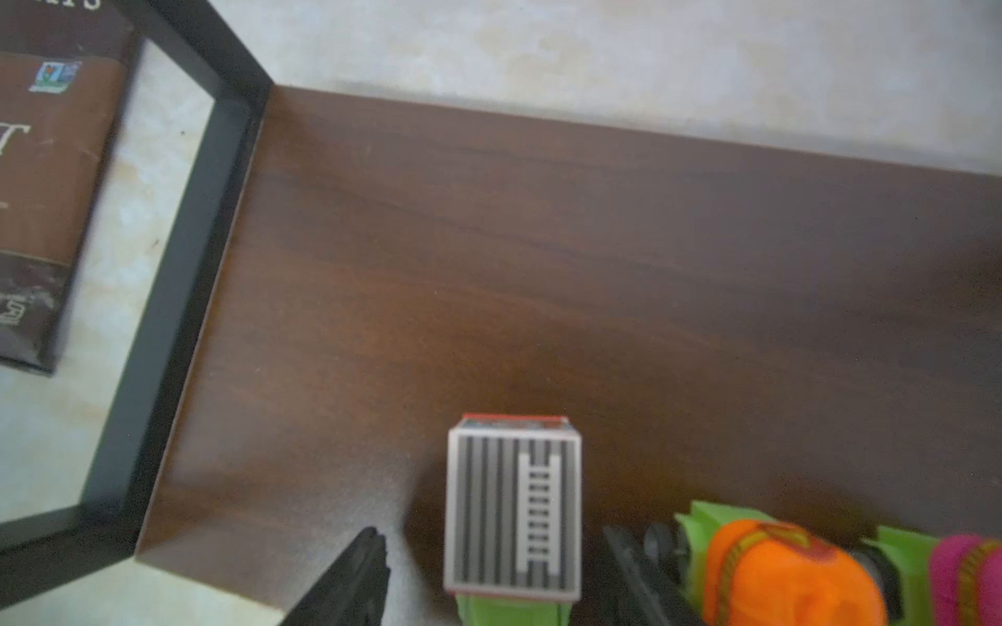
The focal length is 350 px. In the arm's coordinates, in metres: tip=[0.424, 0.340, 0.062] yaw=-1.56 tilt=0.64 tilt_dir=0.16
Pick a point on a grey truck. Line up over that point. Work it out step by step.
Grey truck: pixel (512, 509)
Spot straight below the gripper: (513, 528)
Error right in the picture ≈ 0.002 m
Error up in the picture ≈ 0.013 m
Picture right, in the arm's axes = (cos(yaw), sin(yaw)) = (cos(-1.56), sin(-1.56)) = (0.011, -1.000)
Picture up, in the arm's axes = (-sin(yaw), cos(yaw)) = (1.000, 0.011)
Move = error right * picture right + error up * picture up = 0.002 * (0.011, -1.000) + 0.013 * (1.000, 0.011) = (0.013, -0.002) m
Target = tip + move = (0.424, 0.340) + (0.013, -0.002) = (0.437, 0.338) m
Distance to move = sqrt(0.013^2 + (-0.002)^2) = 0.013 m
Already lined up (within 0.02 m)? 0.013 < 0.02, so yes
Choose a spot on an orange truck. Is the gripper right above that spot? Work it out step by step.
Orange truck: pixel (786, 569)
Spot straight below the gripper: (513, 528)
Error right in the picture ≈ 0.052 m
Error up in the picture ≈ 0.004 m
Picture right, in the arm's axes = (cos(yaw), sin(yaw)) = (cos(-1.56), sin(-1.56)) = (0.011, -1.000)
Picture up, in the arm's axes = (-sin(yaw), cos(yaw)) = (1.000, 0.011)
Move = error right * picture right + error up * picture up = 0.052 * (0.011, -1.000) + 0.004 * (1.000, 0.011) = (0.005, -0.052) m
Target = tip + move = (0.424, 0.340) + (0.005, -0.052) = (0.429, 0.288) m
Distance to move = sqrt(0.005^2 + (-0.052)^2) = 0.052 m
Lined up (within 0.02 m)? 0.052 >= 0.02, so no
